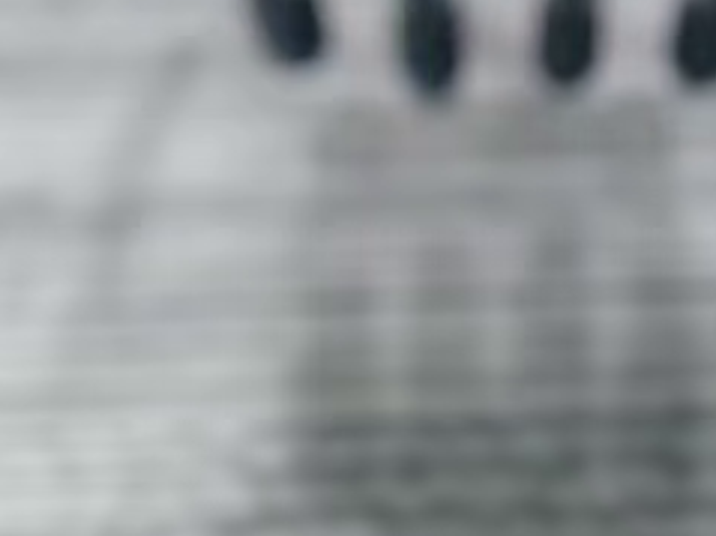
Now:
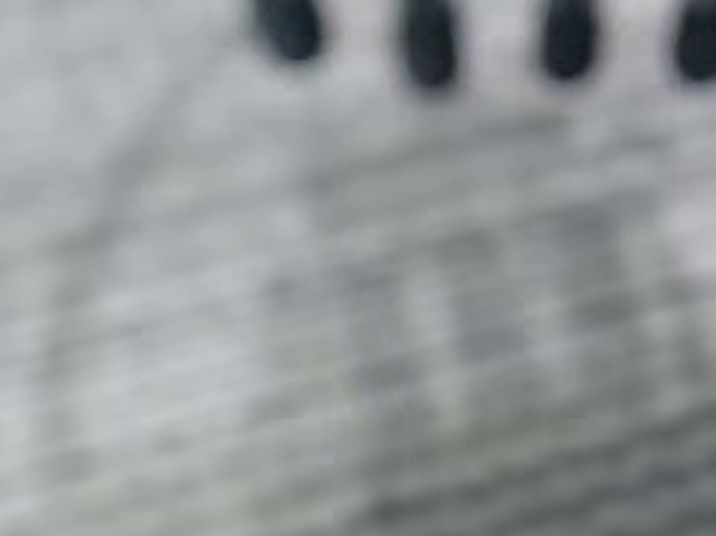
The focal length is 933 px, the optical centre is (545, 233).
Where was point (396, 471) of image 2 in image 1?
out of view
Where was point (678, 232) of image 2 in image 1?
out of view
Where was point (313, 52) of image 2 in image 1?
on the gripper
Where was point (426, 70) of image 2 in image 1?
on the gripper
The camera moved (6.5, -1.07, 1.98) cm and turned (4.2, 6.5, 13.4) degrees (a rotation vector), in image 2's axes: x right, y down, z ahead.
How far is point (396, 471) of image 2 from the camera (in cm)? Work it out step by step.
Same point in image 1: out of view, so can't triangulate
Estimated depth ≈ 23.1 cm
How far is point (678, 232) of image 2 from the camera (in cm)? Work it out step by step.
Same point in image 1: out of view, so can't triangulate
Estimated depth ≈ 25.2 cm
